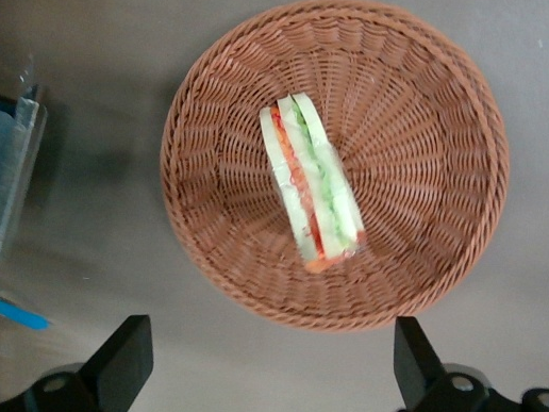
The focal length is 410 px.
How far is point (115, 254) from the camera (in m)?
0.448
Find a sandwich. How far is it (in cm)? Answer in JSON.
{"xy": [314, 183], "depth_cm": 30.9}
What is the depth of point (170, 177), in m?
0.358
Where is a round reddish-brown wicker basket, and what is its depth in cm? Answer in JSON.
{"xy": [421, 142], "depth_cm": 37.0}
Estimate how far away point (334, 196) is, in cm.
30.3
